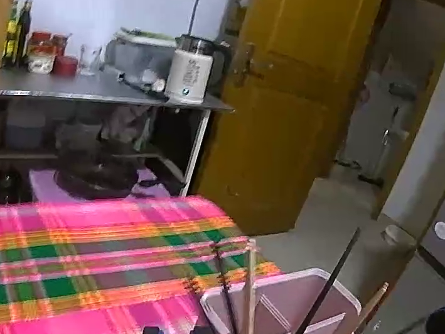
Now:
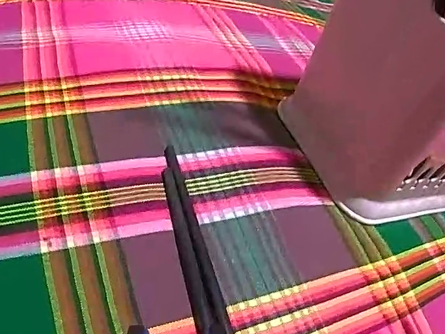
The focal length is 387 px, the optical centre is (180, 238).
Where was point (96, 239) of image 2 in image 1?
out of view
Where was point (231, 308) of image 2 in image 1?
out of view
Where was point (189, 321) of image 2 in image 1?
out of view
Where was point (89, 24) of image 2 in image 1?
out of view
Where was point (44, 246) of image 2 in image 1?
out of view
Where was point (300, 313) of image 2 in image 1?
out of view
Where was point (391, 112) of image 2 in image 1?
out of view
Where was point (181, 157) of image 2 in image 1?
out of view
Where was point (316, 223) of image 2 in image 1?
out of view
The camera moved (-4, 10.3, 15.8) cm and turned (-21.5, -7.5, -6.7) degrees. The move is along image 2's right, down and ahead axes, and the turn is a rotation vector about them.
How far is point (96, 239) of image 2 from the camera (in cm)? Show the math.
Same point in image 1: out of view, so can't triangulate
Depth ≈ 14.6 cm
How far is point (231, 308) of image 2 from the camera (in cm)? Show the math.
Same point in image 1: out of view, so can't triangulate
Depth ≈ 14.4 cm
